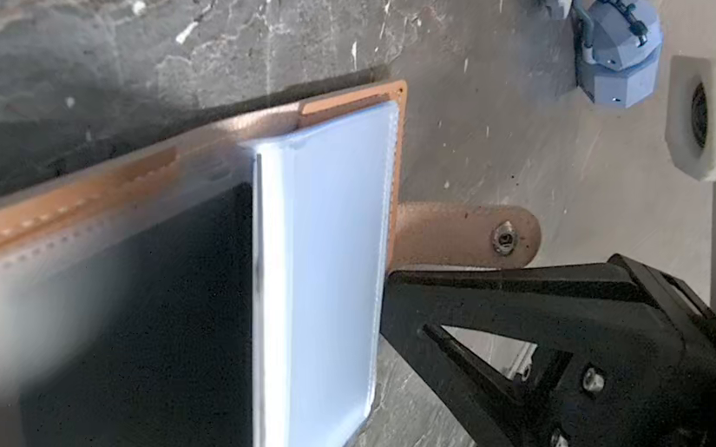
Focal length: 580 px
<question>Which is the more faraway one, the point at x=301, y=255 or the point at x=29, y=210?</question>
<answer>Looks like the point at x=301, y=255.</answer>
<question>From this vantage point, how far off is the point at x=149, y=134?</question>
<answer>I'd estimate 9.6 cm.</answer>
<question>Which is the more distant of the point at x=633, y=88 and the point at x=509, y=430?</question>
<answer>Looks like the point at x=633, y=88.</answer>
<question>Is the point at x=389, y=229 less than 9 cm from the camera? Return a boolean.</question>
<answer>False</answer>
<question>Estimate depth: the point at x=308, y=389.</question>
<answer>Approximately 15.1 cm.</answer>
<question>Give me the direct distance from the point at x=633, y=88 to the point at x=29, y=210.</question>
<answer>About 53.8 cm, straight-line.</answer>
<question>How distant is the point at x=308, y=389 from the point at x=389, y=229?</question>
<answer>Around 5.6 cm, point to point.</answer>
